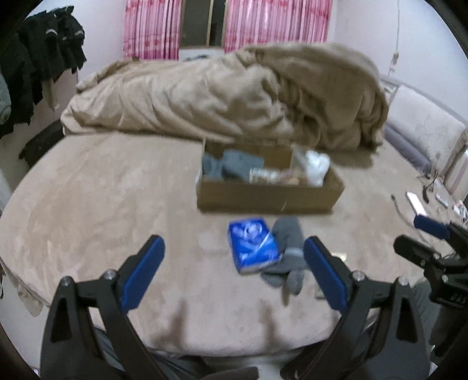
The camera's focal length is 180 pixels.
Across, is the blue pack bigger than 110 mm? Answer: nope
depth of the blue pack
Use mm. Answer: about 228 mm
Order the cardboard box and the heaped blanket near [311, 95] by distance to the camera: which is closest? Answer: the cardboard box
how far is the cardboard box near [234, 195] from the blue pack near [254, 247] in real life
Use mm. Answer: about 82 mm
